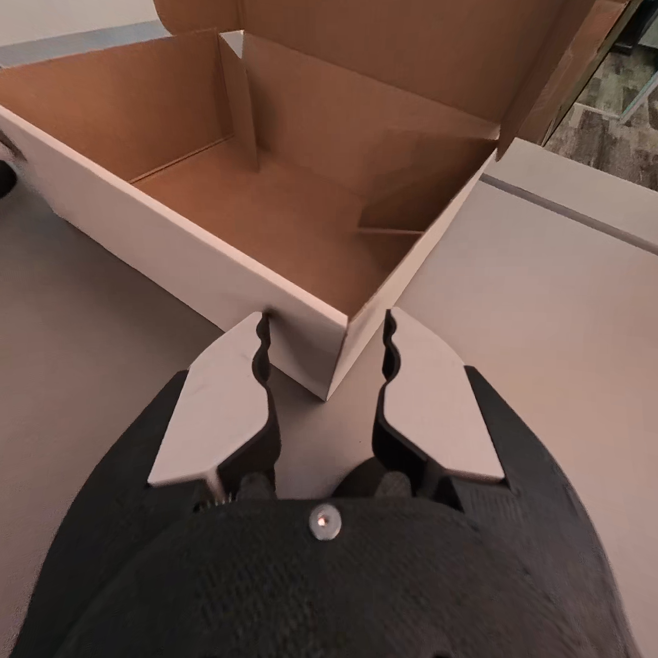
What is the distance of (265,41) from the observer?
278mm

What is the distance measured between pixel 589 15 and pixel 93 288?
2.83 metres

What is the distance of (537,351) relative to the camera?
0.793 feet

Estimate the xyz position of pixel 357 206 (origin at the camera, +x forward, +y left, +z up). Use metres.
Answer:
(0.312, -0.032, 0.138)

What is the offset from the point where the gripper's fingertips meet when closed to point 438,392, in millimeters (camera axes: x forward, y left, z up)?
(-63, -33, -26)

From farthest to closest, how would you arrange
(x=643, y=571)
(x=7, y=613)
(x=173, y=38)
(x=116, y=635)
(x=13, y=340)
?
(x=173, y=38), (x=13, y=340), (x=643, y=571), (x=7, y=613), (x=116, y=635)

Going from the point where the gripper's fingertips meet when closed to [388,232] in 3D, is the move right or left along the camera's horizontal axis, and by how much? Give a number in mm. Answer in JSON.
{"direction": "right", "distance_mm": 65}

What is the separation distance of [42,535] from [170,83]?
1.232ft

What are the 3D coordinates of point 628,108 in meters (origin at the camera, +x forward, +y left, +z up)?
(2.528, -2.741, 2.023)

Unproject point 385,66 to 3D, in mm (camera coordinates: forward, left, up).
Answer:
(239, -49, 228)

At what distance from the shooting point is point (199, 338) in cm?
21.5

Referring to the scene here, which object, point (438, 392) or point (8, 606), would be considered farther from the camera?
point (8, 606)

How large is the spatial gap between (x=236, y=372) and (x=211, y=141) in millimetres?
367

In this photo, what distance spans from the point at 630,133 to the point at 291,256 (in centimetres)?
386.9

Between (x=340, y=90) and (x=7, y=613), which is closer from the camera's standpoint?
(x=7, y=613)

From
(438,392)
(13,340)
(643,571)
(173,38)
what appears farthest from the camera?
(173,38)

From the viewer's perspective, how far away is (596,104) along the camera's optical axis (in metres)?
2.75

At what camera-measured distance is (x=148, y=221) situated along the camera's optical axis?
148 millimetres

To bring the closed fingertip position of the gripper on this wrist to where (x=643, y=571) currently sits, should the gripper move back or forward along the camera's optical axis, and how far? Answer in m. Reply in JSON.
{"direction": "forward", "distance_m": 0.020}

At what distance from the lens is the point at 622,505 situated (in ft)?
0.60

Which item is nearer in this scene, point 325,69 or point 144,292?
point 144,292

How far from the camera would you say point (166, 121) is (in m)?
0.29

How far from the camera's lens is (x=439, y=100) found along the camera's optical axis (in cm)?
23.4

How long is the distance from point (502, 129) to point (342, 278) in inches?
6.70

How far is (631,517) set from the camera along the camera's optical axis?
17.9cm

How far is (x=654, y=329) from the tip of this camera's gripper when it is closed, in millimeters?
341

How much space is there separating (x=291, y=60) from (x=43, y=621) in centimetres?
38.8
